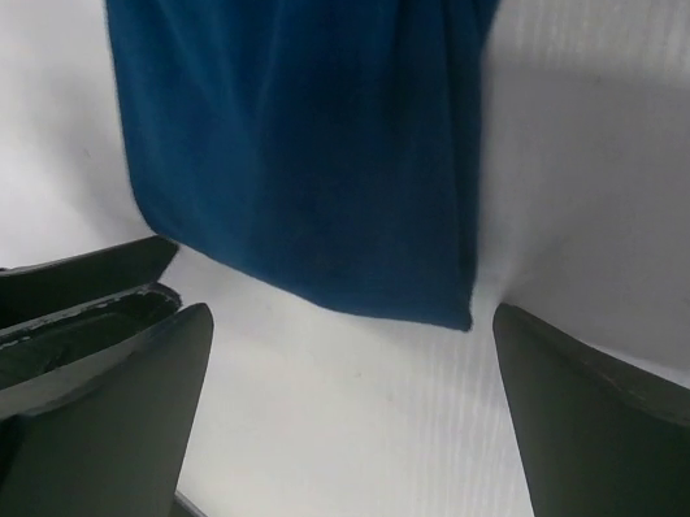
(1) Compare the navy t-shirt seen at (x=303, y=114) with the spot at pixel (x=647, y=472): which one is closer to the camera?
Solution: spot at pixel (x=647, y=472)
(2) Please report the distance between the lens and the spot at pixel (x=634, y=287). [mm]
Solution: 126
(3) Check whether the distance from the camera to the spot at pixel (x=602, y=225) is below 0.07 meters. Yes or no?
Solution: no
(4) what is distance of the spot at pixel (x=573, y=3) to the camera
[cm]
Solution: 11.2
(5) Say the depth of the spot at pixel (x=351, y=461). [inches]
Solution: 9.2
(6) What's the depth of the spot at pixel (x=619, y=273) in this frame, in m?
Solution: 0.127
